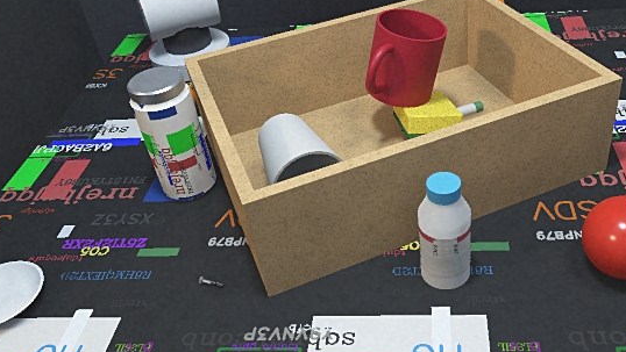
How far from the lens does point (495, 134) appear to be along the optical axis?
59.0 cm

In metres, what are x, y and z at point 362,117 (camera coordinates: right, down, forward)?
(0.067, -0.078, 0.824)

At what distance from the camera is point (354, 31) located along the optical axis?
0.805 m

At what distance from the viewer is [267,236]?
22.35 inches

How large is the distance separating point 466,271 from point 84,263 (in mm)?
400

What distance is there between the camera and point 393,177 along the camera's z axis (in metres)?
0.578

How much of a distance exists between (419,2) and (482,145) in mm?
297

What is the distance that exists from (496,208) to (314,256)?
20.5 centimetres

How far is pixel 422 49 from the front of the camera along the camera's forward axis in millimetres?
682

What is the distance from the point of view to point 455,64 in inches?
34.95

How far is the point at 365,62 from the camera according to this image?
2.745 feet

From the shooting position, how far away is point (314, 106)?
2.792 feet

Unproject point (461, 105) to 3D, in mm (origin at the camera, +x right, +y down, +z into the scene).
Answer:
(199, -95, 815)

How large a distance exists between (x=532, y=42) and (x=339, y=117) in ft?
0.874

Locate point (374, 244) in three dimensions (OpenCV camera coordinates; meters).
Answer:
(0.062, 0.068, 0.621)

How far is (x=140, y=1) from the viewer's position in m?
0.896
